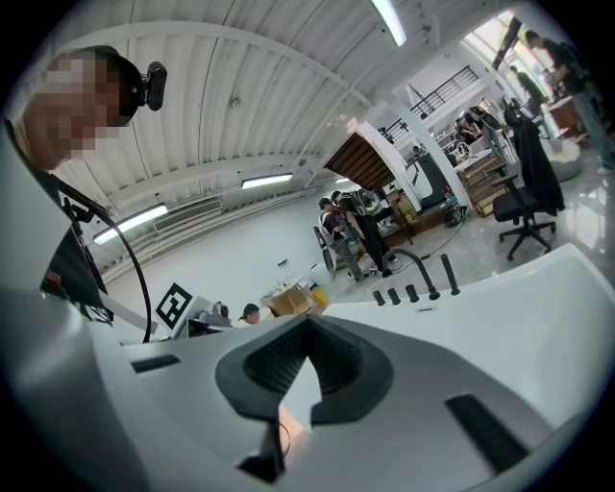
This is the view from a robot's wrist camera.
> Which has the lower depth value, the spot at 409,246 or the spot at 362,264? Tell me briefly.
Going with the spot at 409,246.
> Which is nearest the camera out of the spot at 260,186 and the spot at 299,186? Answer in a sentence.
That's the spot at 260,186.
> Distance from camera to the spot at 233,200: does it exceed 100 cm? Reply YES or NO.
YES
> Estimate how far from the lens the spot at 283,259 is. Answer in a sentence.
Its depth is about 326 cm.
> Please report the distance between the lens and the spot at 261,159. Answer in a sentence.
It's about 207 cm away.
